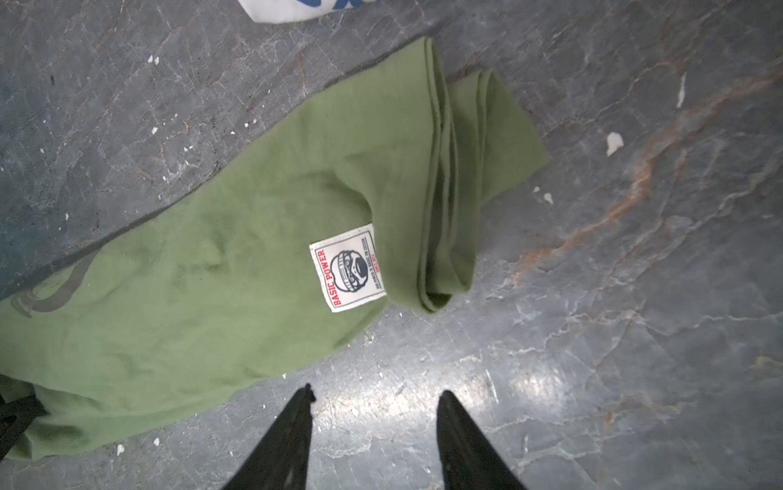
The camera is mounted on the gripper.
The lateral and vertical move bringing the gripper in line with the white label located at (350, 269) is 13 mm left and 7 mm up.
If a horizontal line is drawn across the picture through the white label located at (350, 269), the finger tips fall below it.
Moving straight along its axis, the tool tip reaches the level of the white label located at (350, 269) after 70 mm.
